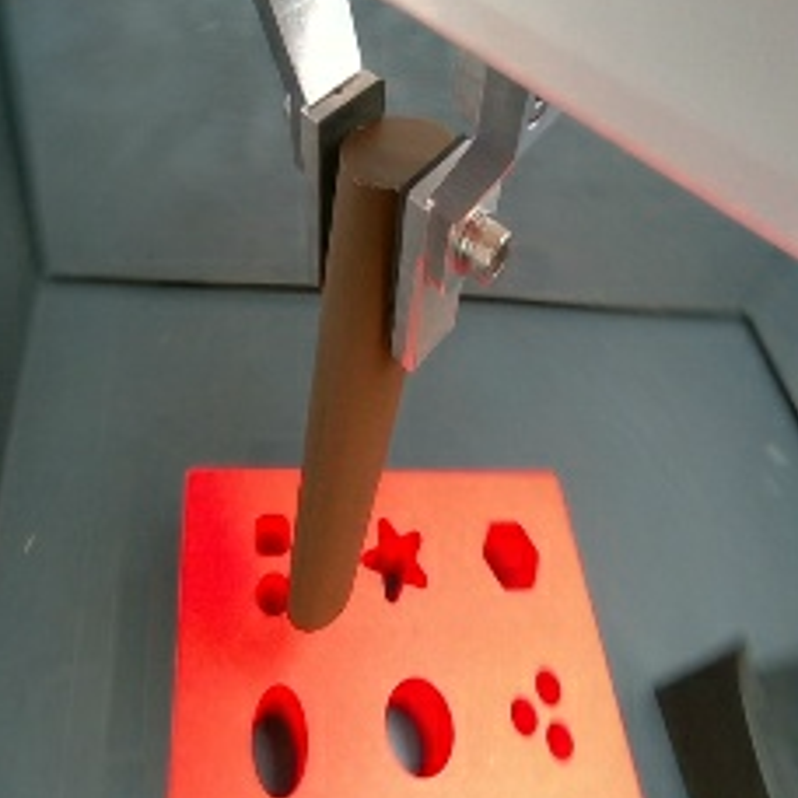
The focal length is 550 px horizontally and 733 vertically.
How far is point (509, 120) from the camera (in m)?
0.10
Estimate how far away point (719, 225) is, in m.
0.51
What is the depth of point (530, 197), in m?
0.47
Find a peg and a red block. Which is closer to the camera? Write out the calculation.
Peg: at (344, 390), depth ~ 14.2 cm
Red block: at (467, 687), depth ~ 28.1 cm
Comparison: 14.2 < 28.1
Closer: peg
